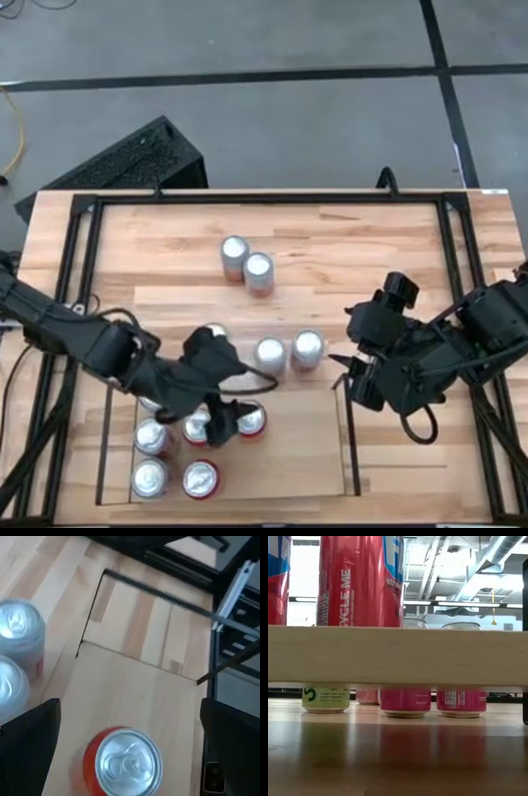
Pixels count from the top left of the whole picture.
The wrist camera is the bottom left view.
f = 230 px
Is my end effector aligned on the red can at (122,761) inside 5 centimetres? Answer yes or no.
no

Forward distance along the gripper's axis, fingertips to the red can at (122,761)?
0.061 metres

